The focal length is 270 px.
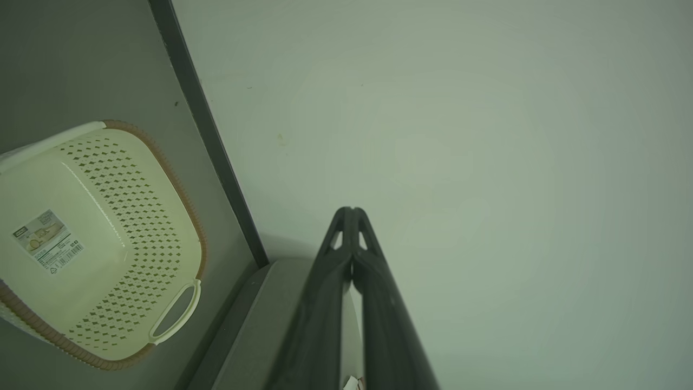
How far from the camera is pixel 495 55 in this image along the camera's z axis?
456 mm

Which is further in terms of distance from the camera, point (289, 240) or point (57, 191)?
point (289, 240)

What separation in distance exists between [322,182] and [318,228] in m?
0.148

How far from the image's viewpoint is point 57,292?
14.34 inches

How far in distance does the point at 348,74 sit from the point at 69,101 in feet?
1.587

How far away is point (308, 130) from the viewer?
612 mm

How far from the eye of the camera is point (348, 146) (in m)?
0.618

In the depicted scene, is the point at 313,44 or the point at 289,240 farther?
the point at 289,240

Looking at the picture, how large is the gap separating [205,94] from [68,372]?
0.566 meters

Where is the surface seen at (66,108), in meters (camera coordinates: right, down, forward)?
(-0.444, -0.156, 0.385)

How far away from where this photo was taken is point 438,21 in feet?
1.505

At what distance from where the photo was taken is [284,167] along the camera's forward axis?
66.4 cm

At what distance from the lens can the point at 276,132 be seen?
622 millimetres

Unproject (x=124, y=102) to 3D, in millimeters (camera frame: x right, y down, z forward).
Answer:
(-425, -201, 479)

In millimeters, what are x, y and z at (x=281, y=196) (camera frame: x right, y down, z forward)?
(-180, -28, 709)

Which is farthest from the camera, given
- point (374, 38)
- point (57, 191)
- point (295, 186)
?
point (295, 186)

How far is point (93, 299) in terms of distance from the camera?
40.8 cm

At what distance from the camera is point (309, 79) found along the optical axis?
557mm

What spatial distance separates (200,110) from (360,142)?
0.376m

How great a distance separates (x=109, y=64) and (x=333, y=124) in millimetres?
431

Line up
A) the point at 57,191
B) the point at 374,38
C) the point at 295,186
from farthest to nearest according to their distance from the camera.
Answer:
1. the point at 295,186
2. the point at 374,38
3. the point at 57,191

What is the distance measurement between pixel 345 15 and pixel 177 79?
38.0cm

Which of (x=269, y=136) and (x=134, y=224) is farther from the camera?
(x=269, y=136)
